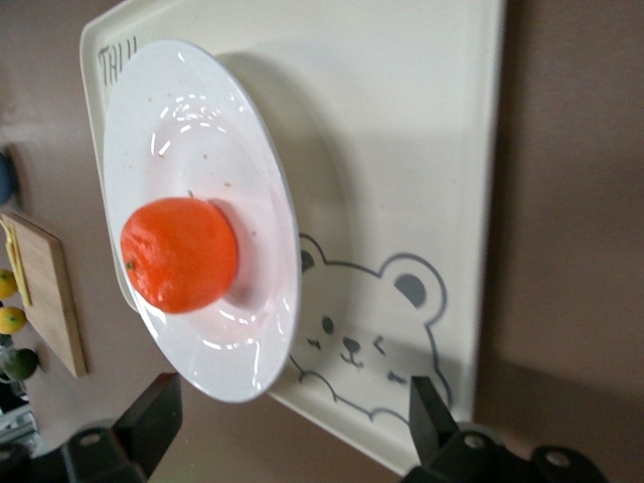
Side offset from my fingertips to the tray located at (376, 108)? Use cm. 3.5 centimeters to the right or so.
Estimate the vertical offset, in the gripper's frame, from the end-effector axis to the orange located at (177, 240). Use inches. Move 2.1 inches up.
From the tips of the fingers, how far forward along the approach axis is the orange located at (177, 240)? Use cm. It's 6.3 centimeters.
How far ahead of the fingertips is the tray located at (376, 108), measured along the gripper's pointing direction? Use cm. Still 2.5 centimeters.
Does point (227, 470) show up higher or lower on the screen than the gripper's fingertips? In the photo, point (227, 470) appears lower than the gripper's fingertips.
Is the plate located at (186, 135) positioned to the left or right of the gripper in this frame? Hmm, left.
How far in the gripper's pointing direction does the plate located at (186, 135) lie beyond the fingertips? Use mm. Approximately 104 millimeters.
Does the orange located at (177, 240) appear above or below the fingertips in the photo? In the photo, the orange located at (177, 240) is above the fingertips.
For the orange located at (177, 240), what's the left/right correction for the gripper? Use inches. Something like 2.8 inches to the left.
